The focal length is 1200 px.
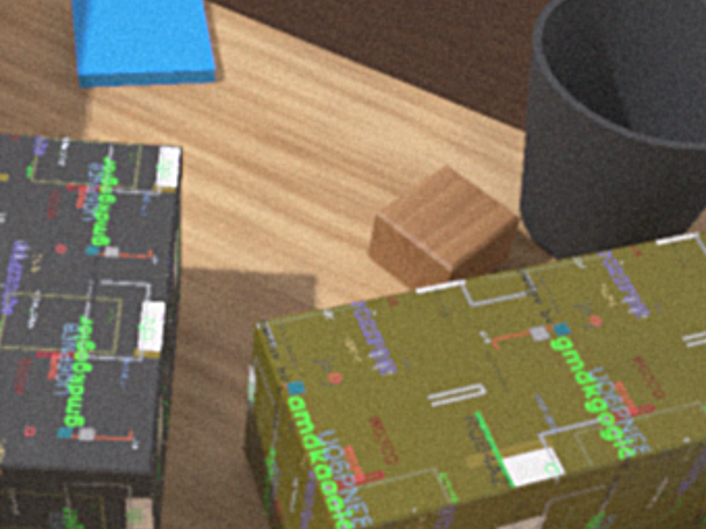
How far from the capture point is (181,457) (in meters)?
0.393

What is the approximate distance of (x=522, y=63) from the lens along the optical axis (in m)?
1.825

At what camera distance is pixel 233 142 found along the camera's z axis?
49.4 centimetres

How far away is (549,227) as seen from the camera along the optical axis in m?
0.462

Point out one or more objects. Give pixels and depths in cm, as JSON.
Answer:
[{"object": "box", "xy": [565, 415], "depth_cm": 33.6}, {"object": "tile", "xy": [142, 38], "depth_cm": 51.9}, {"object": "cup", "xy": [642, 86], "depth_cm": 48.4}]

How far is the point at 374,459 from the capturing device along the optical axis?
319mm

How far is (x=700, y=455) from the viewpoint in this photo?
0.344 m

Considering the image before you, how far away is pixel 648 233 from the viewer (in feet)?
1.457
